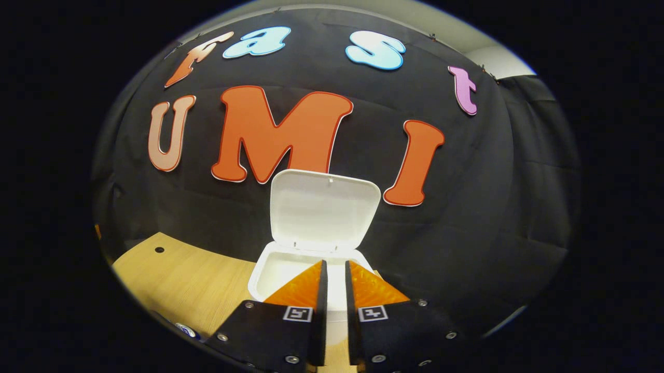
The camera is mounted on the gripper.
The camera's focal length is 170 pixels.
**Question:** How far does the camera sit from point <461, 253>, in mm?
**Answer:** roughly 477 mm

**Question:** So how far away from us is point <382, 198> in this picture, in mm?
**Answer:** roughly 487 mm

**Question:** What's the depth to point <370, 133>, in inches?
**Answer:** roughly 16.5 in

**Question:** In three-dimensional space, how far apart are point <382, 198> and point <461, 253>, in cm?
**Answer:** roughly 45.3 cm

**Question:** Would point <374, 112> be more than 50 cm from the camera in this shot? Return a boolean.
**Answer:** false

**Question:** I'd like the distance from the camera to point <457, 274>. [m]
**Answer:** roughly 0.463 m

